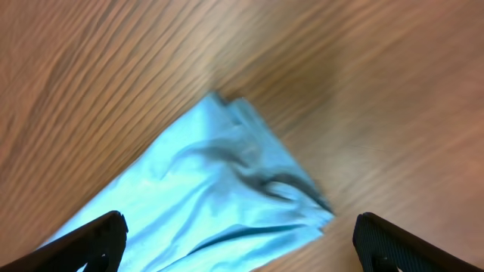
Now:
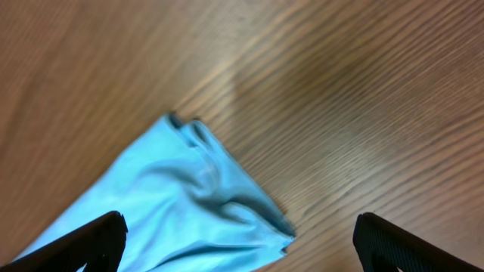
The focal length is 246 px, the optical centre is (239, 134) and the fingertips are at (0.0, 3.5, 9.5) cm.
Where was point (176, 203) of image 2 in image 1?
[216, 185]
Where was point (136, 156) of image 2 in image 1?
[175, 136]
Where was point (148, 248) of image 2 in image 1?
[182, 235]
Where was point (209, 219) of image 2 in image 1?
[250, 199]
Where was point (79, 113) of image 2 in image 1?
[114, 93]
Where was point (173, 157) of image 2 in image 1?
[216, 136]
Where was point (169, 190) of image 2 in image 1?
[210, 171]
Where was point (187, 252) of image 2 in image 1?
[222, 237]
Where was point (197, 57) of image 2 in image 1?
[246, 32]
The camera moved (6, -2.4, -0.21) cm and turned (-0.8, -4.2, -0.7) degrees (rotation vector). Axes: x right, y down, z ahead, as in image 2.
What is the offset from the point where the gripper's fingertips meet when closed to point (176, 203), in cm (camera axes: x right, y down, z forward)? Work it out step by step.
Match in image 1: (216, 185)
Lens distortion: small
With the camera's turn undone = (216, 185) rotated by (0.8, 4.2, 0.7) degrees = (234, 181)
Parallax in x = 234 - 176 = 58 px
Pixels from centre = 234 - 239 = -5 px
Depth = (focal length * move right - pixels from centre * move ahead) / parallax = (246 * 6 - (-5) * (-0.21)) / 58 = (1476 - 1.05) / 58 = 1474.95 / 58 = 25.4 cm
Right of the camera = (x - centre x) * depth / focal length = (176 - 239) * 25.4 / 246 = -6.5 cm
Down from the camera = (y - centre y) * depth / focal length = (203 - 134) * 25.4 / 246 = 7.1 cm
From the fingertips = (right, down, depth) - fingertips = (-6.5, 7.1, 25.4) - (0.0, 3.5, 9.5) = (-6.5, 3.6, 15.9) cm
Between the fingers? no
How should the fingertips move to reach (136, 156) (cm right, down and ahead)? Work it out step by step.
Match in image 1: (175, 136)
Lens distortion: small
With the camera's turn undone = (175, 136) rotated by (0.8, 4.2, 0.7) degrees = (194, 132)
Parallax in x = 194 - 136 = 58 px
Pixels from centre = 194 - 239 = -45 px
Depth = (focal length * move right - pixels from centre * move ahead) / parallax = (246 * 6 - (-45) * (-0.21)) / 58 = (1476 - 9.45) / 58 = 1466.55 / 58 = 25.3 cm
Right of the camera = (x - centre x) * depth / focal length = (136 - 239) * 25.3 / 246 = -10.6 cm
Down from the camera = (y - centre y) * depth / focal length = (156 - 134) * 25.3 / 246 = 2.3 cm
From the fingertips = (right, down, depth) - fingertips = (-10.6, 2.3, 25.3) - (0.0, 3.5, 9.5) = (-10.6, -1.2, 15.8) cm
Between the fingers? no
